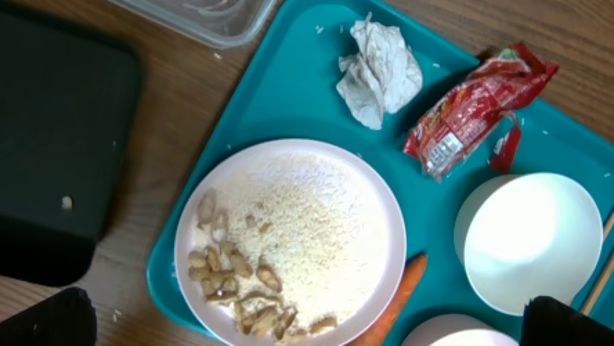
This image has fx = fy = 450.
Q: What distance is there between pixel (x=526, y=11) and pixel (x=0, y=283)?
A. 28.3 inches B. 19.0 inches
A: B
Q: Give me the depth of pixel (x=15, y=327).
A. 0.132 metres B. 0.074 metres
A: B
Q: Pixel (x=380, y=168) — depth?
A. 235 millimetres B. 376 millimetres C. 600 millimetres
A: B
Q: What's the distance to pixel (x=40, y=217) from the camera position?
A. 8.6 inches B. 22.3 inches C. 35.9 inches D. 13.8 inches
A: D
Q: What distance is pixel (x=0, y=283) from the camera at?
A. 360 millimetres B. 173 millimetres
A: A
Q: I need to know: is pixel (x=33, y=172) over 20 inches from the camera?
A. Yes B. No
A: B
